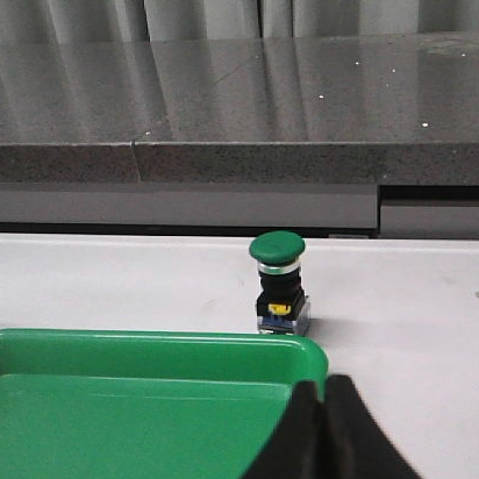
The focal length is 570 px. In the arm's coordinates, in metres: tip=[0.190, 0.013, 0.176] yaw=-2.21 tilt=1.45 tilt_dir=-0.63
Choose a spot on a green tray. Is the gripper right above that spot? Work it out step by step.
Green tray: at (97, 442)
Where the gripper would land: below the image
Offset right in the image ≈ -0.142 m
Offset up in the image ≈ 0.165 m
Image right, in the arm's axes = (cos(yaw), sin(yaw)) = (cos(-2.21), sin(-2.21)) = (-0.597, -0.803)
Image up, in the arm's axes = (-sin(yaw), cos(yaw)) = (0.803, -0.597)
Move = offset right × image right + offset up × image up = -0.142 × (-0.597, -0.803) + 0.165 × (0.803, -0.597) = (0.217, 0.016) m
New position = tip + move = (0.190, 0.013) + (0.217, 0.016) = (0.407, 0.029) m
Length of the move = √(0.217² + 0.016²) = 0.218 m
Lined up (within 0.02 m)? 0.218 ≥ 0.02, so no
